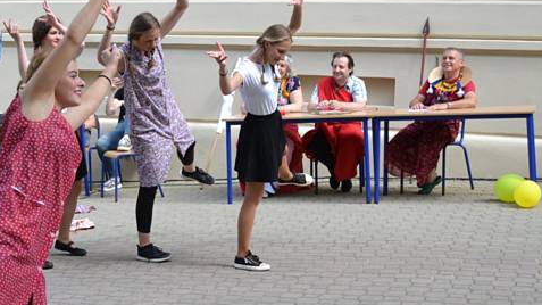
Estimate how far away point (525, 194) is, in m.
11.28
